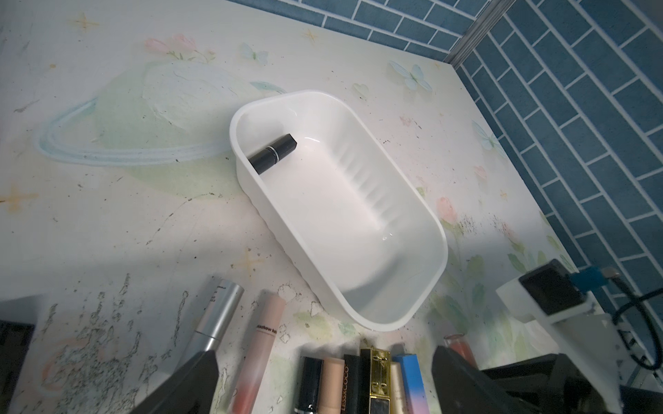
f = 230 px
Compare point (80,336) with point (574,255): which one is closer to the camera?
point (80,336)
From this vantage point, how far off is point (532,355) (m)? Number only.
0.346
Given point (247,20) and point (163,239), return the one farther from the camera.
point (247,20)
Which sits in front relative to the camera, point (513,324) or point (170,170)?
point (170,170)
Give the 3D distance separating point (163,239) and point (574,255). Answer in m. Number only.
0.774
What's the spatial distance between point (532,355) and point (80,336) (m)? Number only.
0.534
